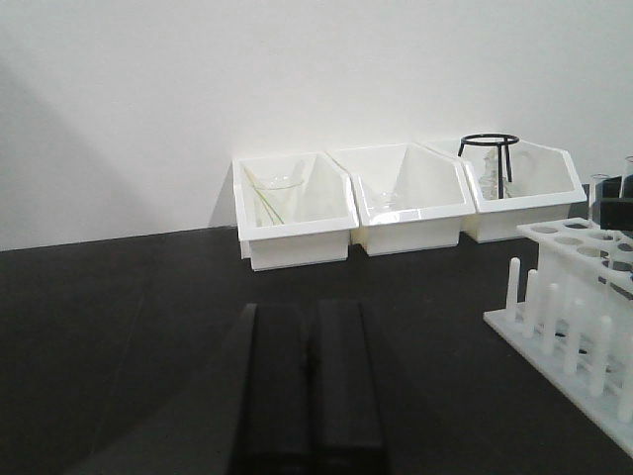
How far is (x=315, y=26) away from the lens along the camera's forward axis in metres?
0.769

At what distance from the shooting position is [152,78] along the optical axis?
75.8 centimetres

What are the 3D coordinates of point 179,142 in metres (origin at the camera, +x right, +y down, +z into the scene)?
(-0.204, -0.120, 0.793)

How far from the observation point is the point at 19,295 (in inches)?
24.86

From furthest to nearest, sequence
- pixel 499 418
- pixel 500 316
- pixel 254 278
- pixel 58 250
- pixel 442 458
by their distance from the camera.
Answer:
pixel 58 250, pixel 254 278, pixel 500 316, pixel 499 418, pixel 442 458

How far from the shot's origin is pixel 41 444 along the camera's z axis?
0.375 metres

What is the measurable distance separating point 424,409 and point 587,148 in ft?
3.226

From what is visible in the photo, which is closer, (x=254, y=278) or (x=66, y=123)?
(x=254, y=278)

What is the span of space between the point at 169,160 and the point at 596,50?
2.487 ft

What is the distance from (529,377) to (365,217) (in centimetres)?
28.4

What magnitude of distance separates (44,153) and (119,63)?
185 mm

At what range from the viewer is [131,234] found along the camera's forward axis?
826 millimetres

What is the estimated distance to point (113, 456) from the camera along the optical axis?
63mm

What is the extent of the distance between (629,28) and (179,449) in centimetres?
104.2

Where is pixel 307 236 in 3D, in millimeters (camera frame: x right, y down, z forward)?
(3, 26, 636)

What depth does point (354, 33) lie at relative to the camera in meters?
0.782

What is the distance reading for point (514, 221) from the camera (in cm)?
68.1

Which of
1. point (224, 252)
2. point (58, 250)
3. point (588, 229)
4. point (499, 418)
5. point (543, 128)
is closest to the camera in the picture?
point (499, 418)

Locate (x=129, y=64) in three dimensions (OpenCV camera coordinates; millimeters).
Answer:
(-268, -231, 747)

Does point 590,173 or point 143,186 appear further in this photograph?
point 590,173

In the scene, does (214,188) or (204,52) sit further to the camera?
(214,188)

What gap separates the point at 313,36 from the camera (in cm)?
77.4

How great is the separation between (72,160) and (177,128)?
0.563 feet
